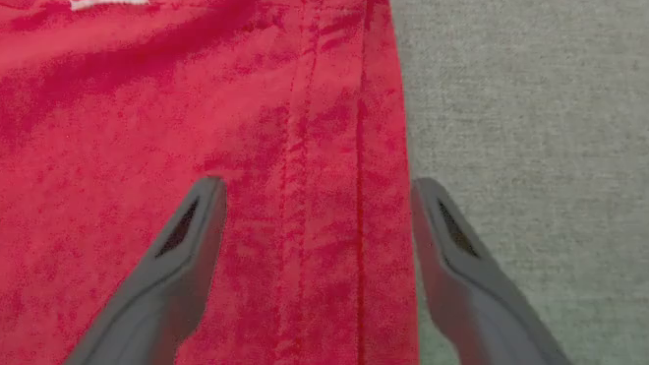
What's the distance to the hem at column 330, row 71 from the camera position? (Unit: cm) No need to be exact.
Somewhere near 13 centimetres.
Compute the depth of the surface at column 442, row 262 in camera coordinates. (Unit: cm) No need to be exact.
Around 9 centimetres.
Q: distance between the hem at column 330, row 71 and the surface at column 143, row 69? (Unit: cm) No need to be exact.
I'd say 5 centimetres.
